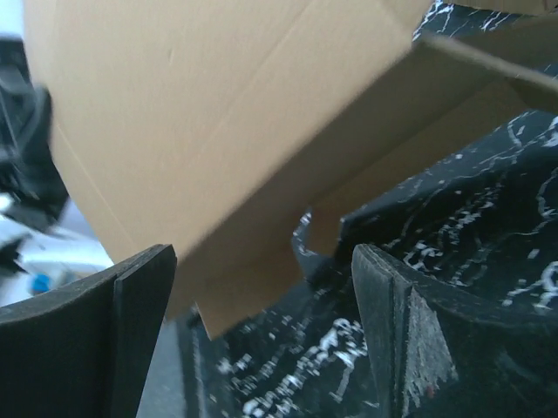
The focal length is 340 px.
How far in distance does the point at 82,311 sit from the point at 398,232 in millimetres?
392

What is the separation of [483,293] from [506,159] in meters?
0.147

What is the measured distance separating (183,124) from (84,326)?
0.147 metres

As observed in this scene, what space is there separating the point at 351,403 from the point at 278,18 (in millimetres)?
376

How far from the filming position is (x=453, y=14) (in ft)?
1.676

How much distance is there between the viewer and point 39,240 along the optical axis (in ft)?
2.006

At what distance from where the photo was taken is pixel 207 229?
22.0 centimetres

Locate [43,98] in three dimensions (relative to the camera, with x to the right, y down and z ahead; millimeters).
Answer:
(-195, -94, 280)

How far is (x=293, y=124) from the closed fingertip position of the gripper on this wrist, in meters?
0.063

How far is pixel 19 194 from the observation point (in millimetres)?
416

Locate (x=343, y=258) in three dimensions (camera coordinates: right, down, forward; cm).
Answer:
(8.6, 6.3, 46.7)

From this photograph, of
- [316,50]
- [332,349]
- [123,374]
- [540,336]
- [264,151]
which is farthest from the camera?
[332,349]

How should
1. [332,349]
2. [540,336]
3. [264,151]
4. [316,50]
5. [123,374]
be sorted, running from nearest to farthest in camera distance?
[540,336]
[123,374]
[316,50]
[264,151]
[332,349]

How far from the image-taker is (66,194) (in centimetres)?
44.8

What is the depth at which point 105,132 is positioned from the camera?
0.826 feet

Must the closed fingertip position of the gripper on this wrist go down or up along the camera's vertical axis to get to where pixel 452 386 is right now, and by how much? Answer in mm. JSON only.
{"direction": "down", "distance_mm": 21}

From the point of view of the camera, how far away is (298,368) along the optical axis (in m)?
0.441

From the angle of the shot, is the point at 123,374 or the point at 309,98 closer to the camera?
the point at 123,374

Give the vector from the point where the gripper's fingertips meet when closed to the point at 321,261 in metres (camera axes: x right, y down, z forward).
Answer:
(0.068, 0.054, 0.343)

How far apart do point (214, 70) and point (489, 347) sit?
170 millimetres

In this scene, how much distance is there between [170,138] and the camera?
8.40 inches

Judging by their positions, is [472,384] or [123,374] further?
[123,374]

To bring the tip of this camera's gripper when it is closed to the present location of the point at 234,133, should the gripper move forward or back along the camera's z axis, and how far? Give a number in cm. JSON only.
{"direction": "forward", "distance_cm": 3.6}

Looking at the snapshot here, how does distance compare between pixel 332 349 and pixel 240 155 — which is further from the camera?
pixel 332 349

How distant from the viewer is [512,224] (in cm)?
33.2

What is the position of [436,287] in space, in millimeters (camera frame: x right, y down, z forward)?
(43, 21, 93)

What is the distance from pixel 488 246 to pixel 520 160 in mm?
97
